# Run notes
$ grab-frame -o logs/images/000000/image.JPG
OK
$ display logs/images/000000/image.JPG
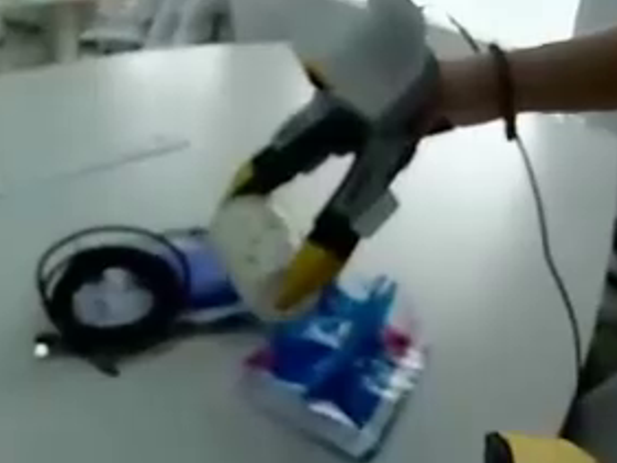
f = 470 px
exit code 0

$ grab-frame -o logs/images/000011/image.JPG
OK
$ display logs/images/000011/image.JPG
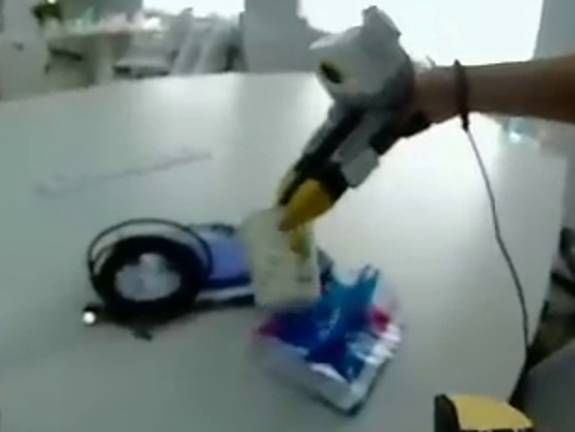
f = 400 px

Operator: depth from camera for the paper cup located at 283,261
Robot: 33.9 cm, roughly.
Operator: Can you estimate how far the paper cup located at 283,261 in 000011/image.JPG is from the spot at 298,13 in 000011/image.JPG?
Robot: About 295.2 cm, straight-line.
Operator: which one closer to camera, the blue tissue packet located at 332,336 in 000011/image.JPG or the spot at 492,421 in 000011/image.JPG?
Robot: The spot at 492,421 in 000011/image.JPG is nearer the lens.
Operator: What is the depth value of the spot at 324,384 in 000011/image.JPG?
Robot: Around 27.7 cm.
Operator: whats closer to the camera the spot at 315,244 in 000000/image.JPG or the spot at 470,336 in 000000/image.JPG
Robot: The spot at 315,244 in 000000/image.JPG is closer.
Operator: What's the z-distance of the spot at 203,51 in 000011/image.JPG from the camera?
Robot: Roughly 243.7 cm from the viewpoint.
